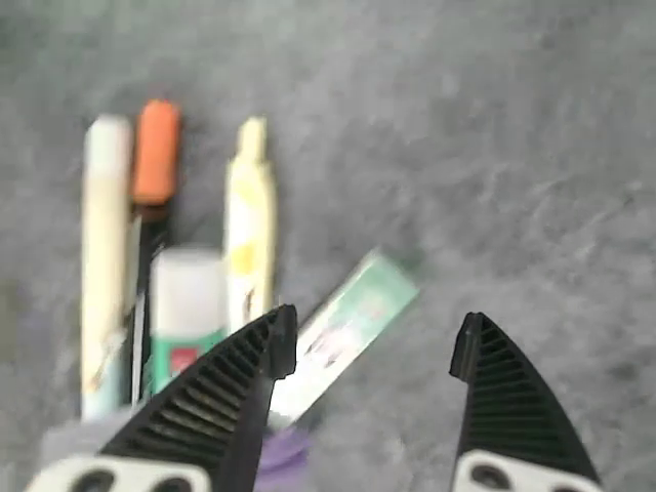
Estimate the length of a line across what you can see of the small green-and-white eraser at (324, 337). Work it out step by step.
Actual span ≈ 1.8 cm
Endpoints: (307, 321), (352, 362)
Span in pixels = √((352 - 307)² + (362 - 321)²) = 61 px
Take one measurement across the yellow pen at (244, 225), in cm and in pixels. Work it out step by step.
Actual span ≈ 1.5 cm
Endpoints: (223, 225), (277, 225)
Span in pixels = 277 - 223 = 54 px
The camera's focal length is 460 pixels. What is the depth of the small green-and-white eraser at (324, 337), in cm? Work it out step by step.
Distance from the camera = focal length × actual span / span in pixels = 460 × 1.8 / 61 = 13.6 cm
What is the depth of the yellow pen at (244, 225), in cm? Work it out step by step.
Distance from the camera = focal length × actual span / span in pixels = 460 × 1.5 / 54 = 12.8 cm
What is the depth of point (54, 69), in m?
0.137
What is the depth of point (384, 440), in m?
0.157
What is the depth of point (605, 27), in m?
0.125
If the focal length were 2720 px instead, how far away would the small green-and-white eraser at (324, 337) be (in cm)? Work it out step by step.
Distance from the camera = focal length × actual span / span in pixels = 2720 × 1.8 / 61 = 80.3 cm
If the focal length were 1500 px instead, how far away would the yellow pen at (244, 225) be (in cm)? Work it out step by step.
Distance from the camera = focal length × actual span / span in pixels = 1500 × 1.5 / 54 = 41.7 cm
